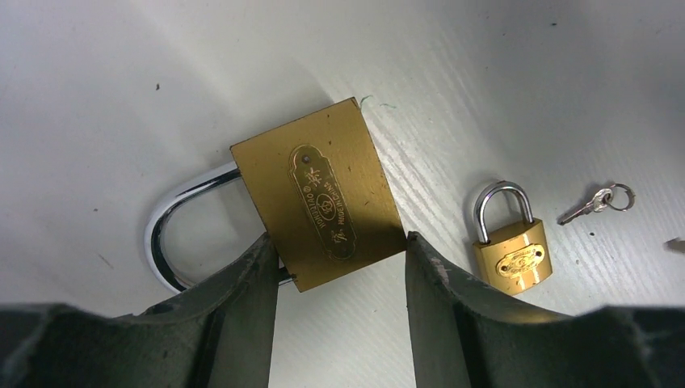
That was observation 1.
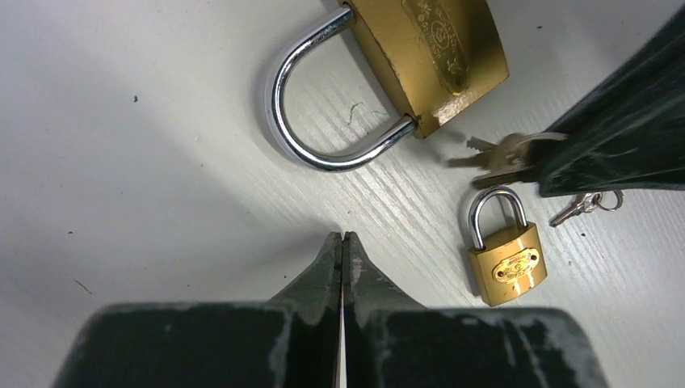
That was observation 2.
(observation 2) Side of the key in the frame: right.
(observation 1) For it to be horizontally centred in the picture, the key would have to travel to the left.
